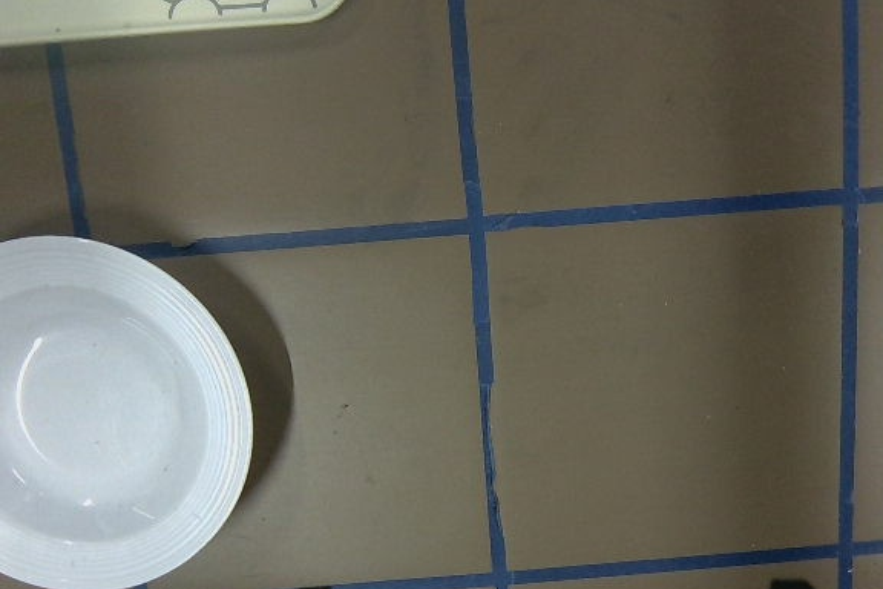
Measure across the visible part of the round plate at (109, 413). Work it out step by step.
Physical size ≈ 21.3 cm
Opposite edges: (126, 252), (126, 588)
Size in the image = 588 − 252 = 336 px
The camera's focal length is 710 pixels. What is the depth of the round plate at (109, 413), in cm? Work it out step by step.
Distance = focal length × physical size ÷ size in the image = 710 × 21.3 ÷ 336 = 45.0 cm
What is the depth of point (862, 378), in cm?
47.1
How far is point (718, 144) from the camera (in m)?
0.444
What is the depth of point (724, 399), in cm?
47.2
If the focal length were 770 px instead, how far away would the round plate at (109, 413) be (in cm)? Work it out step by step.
Distance = focal length × physical size ÷ size in the image = 770 × 21.3 ÷ 336 = 48.8 cm
